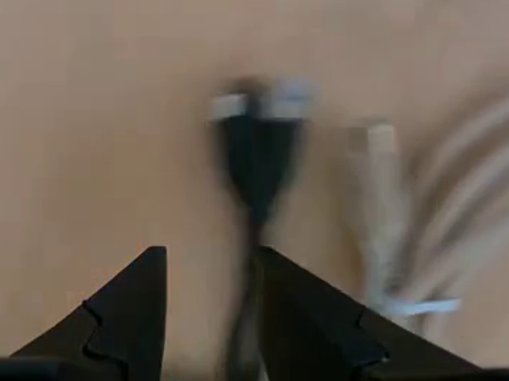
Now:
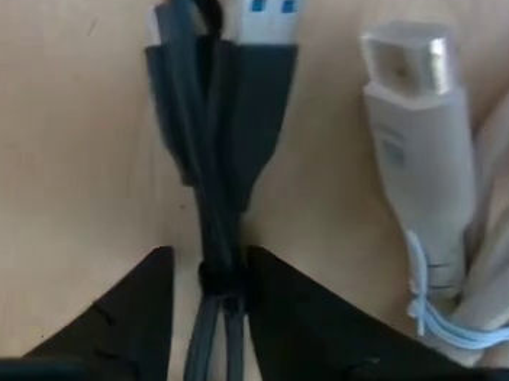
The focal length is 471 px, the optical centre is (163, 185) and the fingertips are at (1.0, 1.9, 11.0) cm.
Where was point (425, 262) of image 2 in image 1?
[378, 263]
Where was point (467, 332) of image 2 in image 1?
[402, 305]
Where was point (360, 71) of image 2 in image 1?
[343, 143]
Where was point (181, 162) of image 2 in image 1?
[238, 191]
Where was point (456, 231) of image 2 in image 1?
[396, 241]
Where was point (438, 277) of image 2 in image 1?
[386, 272]
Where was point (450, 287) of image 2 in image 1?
[393, 278]
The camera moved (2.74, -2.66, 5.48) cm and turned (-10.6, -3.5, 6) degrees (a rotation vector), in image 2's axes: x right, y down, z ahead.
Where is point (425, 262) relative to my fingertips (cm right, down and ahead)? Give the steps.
Same point in image 1: (378, 263)
Lens distortion: small
Without the rotation = (378, 263) rotated by (10.6, 3.5, -6) degrees = (414, 151)
Parallax in y = 151 - 262 = -111 px
Pixels from centre = 151 - 185 = -34 px
Depth = (focal length * move down - pixels from centre * move ahead) / parallax = (471 * (-2.66) - (-34) * 5.48) / (-111) = (-1252.86 - (-186.32)) / (-111) = -1066.54 / (-111) = 9.6 cm
Right of the camera = (x - centre x) * depth / focal length = (425 - 163) * 9.6 / 471 = 5.3 cm
Down from the camera = (y - centre y) * depth / focal length = (262 - 185) * 9.6 / 471 = 1.6 cm
From the fingertips = (right, down, depth) - fingertips = (5.3, 1.6, 9.6) - (1.0, 1.9, 11.0) = (4.3, -0.3, -1.4) cm
Between the fingers? maybe
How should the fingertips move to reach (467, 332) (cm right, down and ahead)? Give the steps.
Same point in image 1: (402, 305)
Lens distortion: small
Without the rotation = (402, 305) rotated by (10.6, 3.5, -6) degrees = (440, 191)
Parallax in y = 191 - 332 = -141 px
Pixels from centre = 191 - 185 = 6 px
Depth = (focal length * move down - pixels from centre * move ahead) / parallax = (471 * (-2.66) - 6 * 5.48) / (-141) = (-1252.86 - 32.88) / (-141) = -1285.74 / (-141) = 9.1 cm
Right of the camera = (x - centre x) * depth / focal length = (467 - 163) * 9.1 / 471 = 5.9 cm
Down from the camera = (y - centre y) * depth / focal length = (332 - 185) * 9.1 / 471 = 2.8 cm
From the fingertips = (right, down, depth) - fingertips = (5.9, 2.8, 9.1) - (1.0, 1.9, 11.0) = (4.9, 0.9, -1.9) cm
Between the fingers? maybe
